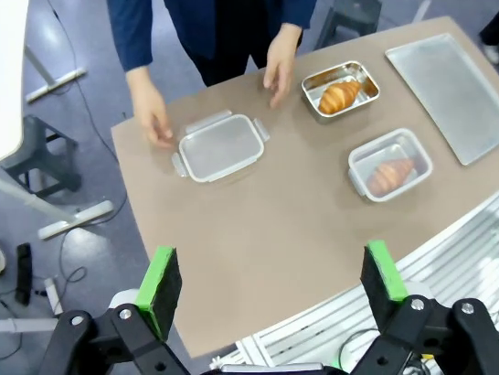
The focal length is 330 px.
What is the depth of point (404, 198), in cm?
74.9
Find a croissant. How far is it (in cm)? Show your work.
Location: (339, 96)
Edge pixels: (334, 84), (344, 108)
Size in the image = sqrt((344 - 334)**2 + (108 - 84)**2) = 26 px
True size ~ 6.5 cm
Depth = focal length * true size / size in the image = 330 * 6.5 / 26 = 82.5 cm
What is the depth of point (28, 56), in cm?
156.6
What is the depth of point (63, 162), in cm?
167.6
